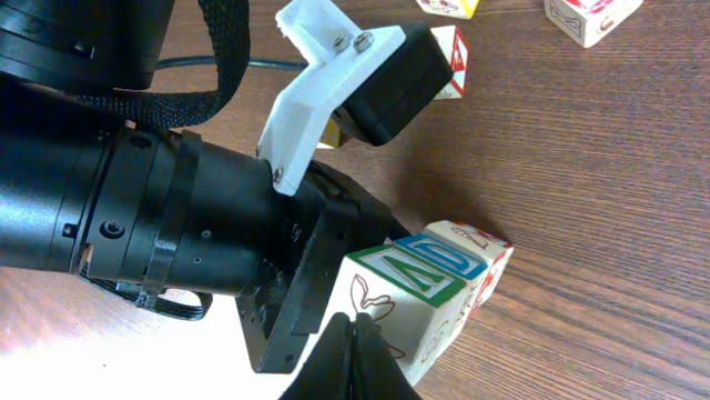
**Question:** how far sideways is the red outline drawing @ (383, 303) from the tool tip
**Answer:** right by 9 mm

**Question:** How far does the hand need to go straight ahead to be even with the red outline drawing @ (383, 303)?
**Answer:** 6 mm

